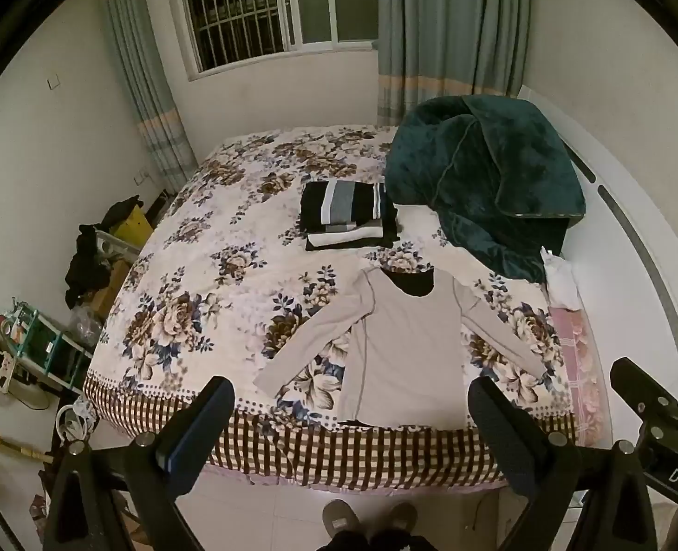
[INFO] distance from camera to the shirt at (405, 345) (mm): 736
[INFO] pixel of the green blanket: (482, 178)
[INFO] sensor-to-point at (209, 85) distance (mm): 1553
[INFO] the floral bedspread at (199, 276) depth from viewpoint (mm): 936
